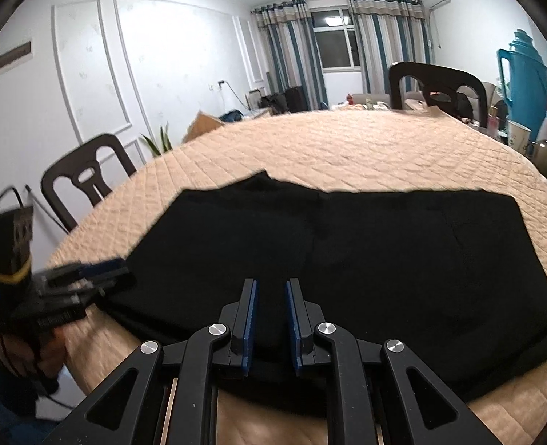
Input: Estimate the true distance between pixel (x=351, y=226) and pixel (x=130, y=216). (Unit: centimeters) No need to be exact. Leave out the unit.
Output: 33
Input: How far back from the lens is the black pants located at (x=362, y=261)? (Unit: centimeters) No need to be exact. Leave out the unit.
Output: 14
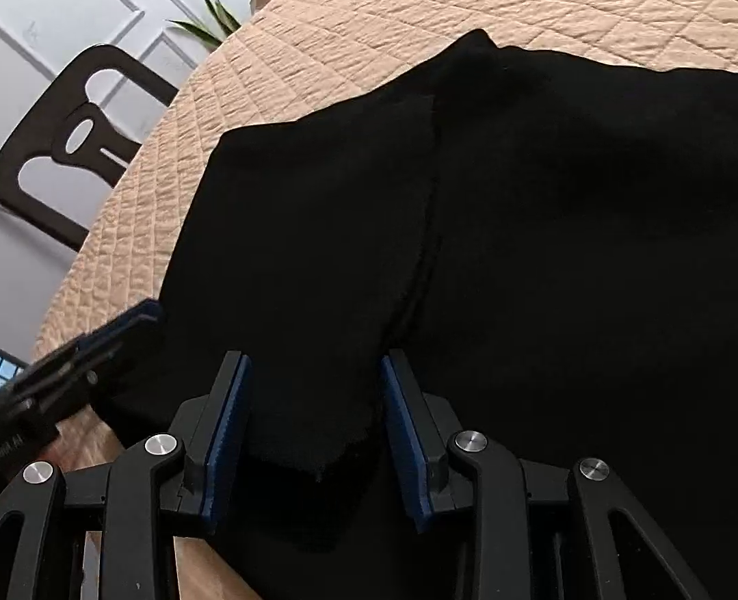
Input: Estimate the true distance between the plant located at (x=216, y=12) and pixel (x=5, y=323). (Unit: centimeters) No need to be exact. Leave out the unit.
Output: 140
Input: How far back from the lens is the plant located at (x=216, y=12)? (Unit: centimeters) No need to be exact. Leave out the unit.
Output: 132
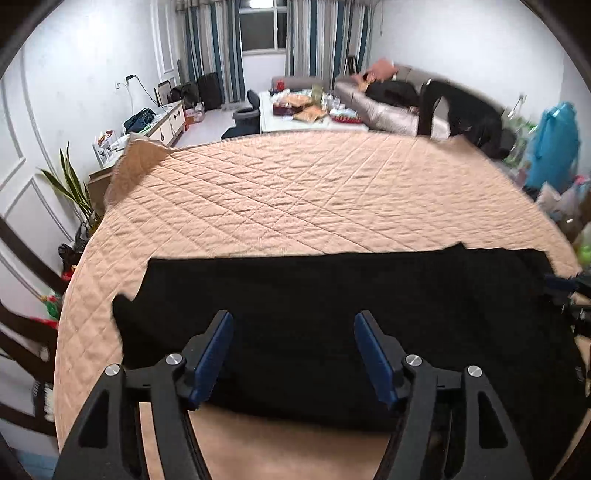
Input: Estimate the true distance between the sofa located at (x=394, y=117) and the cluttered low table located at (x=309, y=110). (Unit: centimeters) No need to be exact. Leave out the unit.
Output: 79
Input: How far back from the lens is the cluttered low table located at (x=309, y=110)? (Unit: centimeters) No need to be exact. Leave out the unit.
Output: 126
